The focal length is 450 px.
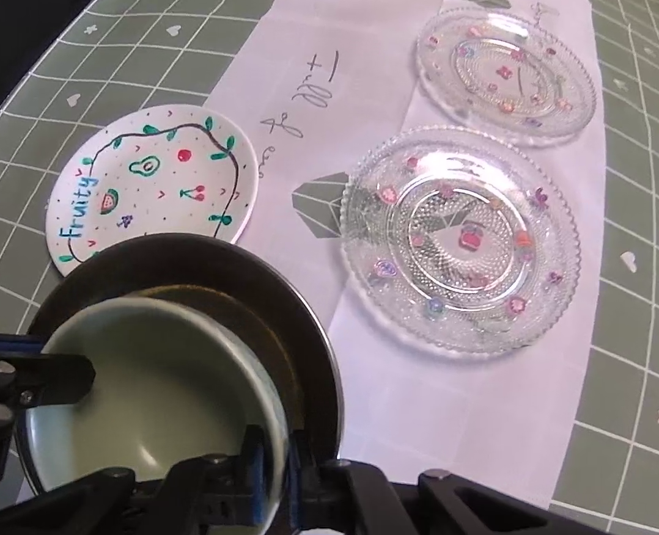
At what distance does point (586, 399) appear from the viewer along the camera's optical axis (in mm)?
235

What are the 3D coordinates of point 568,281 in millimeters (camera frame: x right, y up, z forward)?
(152, -4, 263)

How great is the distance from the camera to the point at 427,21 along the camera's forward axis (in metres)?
0.356

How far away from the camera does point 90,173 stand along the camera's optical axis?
289mm

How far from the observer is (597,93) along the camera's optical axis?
1.085 ft

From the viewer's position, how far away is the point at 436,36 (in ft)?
1.134

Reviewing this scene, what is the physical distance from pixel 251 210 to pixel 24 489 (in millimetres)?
228

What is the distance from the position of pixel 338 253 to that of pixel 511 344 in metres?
0.114

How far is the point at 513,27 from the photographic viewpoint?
35.7cm

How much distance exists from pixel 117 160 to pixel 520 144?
0.286m

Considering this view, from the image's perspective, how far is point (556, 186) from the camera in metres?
0.291

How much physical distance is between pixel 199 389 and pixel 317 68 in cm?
27.3

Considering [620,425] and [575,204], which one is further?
[575,204]

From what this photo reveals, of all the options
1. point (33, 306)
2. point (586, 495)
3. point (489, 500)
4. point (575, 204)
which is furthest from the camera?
point (575, 204)

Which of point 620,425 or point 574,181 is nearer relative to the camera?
point 620,425

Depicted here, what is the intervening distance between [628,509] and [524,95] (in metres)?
0.301

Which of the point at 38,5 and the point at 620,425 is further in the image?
the point at 38,5

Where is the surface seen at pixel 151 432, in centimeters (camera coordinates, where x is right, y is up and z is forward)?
(-6.2, -5.7, 14.5)

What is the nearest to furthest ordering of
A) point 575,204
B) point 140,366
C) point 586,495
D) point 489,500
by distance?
point 489,500 < point 140,366 < point 586,495 < point 575,204

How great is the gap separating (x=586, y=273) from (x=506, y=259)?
0.059 m

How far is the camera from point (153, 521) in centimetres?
6.1

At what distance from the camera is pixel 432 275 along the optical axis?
264mm

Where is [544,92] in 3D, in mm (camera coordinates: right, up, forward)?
(176, 146, 325)
